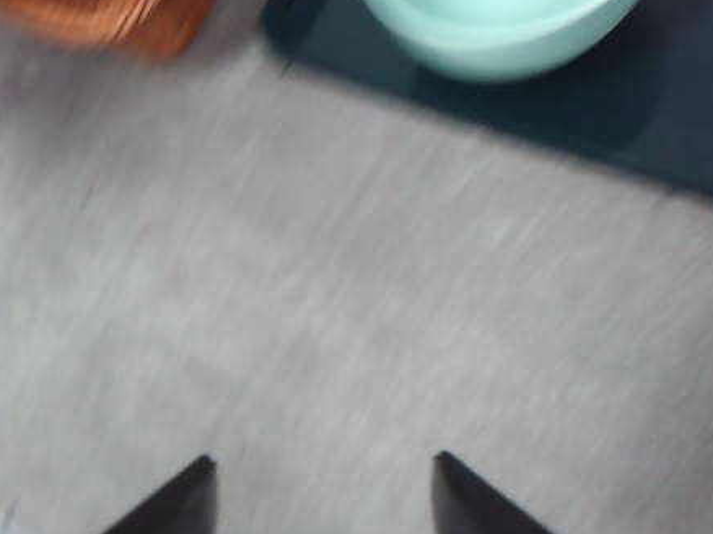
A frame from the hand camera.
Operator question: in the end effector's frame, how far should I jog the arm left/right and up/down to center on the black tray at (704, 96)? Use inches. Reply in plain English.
The alignment correction needed for the black tray at (704, 96) in the end effector's frame is 5.9 inches right and 1.7 inches up.
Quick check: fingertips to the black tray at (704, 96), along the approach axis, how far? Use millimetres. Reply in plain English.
In the pointing direction, the distance still to close between the jaws and the black tray at (704, 96) is 196 millimetres.
